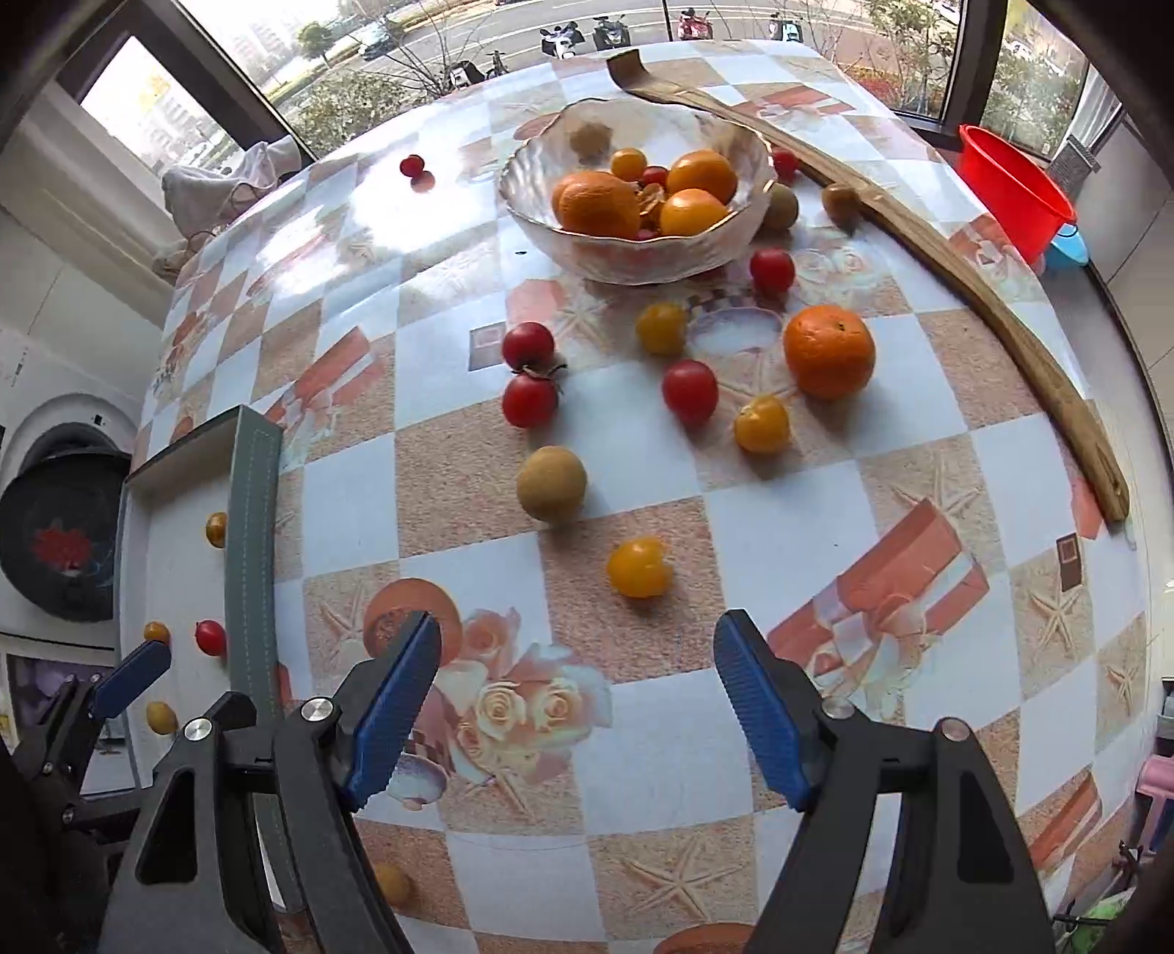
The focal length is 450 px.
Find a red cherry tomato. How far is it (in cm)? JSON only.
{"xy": [690, 385], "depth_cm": 16.0}
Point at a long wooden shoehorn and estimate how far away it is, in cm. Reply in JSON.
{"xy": [910, 230], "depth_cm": 15.7}
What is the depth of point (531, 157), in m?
0.183
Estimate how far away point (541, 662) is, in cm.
16.6
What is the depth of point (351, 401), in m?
0.222
